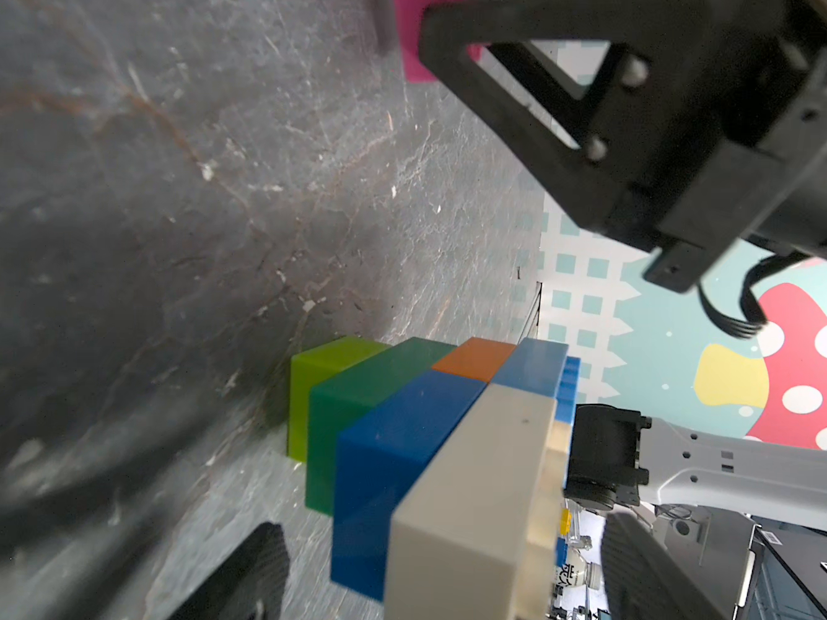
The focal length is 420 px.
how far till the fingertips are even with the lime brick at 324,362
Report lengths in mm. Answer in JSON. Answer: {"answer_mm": 44}
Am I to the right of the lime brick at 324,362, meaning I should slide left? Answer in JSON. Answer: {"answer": true}
